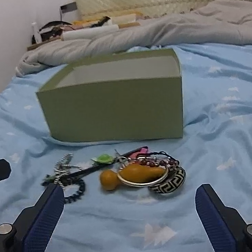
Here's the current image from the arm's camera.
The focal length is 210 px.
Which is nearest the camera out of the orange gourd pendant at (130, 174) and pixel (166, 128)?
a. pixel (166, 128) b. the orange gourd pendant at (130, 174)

b

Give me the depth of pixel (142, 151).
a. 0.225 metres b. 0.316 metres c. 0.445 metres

b

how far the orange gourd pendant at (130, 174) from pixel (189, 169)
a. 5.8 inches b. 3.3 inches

b

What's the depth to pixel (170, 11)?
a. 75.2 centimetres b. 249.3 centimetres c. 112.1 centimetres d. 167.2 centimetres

d

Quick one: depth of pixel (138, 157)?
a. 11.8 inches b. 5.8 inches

a

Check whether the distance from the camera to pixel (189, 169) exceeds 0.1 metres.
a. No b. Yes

b

